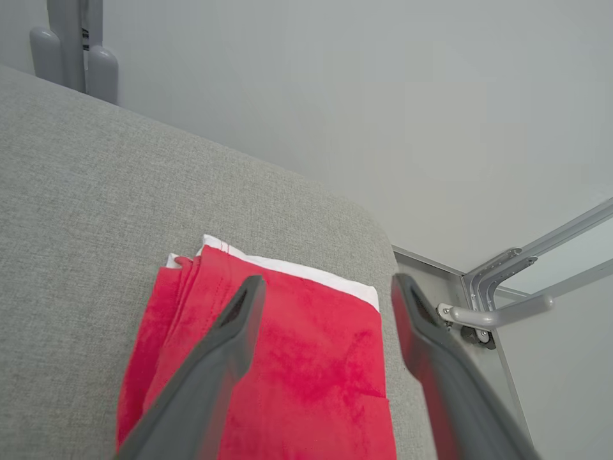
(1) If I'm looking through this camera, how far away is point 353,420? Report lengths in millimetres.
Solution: 174 millimetres
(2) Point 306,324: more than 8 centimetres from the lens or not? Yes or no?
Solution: Yes
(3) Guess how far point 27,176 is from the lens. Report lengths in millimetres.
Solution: 201 millimetres
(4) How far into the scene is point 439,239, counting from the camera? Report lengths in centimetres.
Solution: 78.8 centimetres
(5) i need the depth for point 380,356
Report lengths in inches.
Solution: 8.7 inches
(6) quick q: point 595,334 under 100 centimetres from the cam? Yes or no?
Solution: Yes
